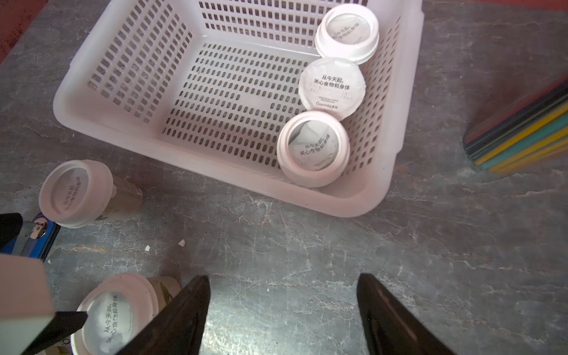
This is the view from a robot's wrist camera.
vertical offset of the small white-lidded yogurt cup at [348, 28] from the tool axis in the gripper's own frame?
The gripper-frame vertical offset from the gripper line to the small white-lidded yogurt cup at [348, 28] comes out to 126 mm up.
The gripper tips — how far from the pale perforated plastic basket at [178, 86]?
The distance from the fingertips to the pale perforated plastic basket is 340 mm.
How far away does the small white-lidded yogurt cup at [348, 28] sit from the point where this was shot?
Along the camera's viewing axis, the small white-lidded yogurt cup at [348, 28] is 238 mm out.
Lateral shift needed to align the end effector with the small white-lidded yogurt cup at [348, 28]?
Measured left/right from the fingertips, the small white-lidded yogurt cup at [348, 28] sits 79 mm to the right.
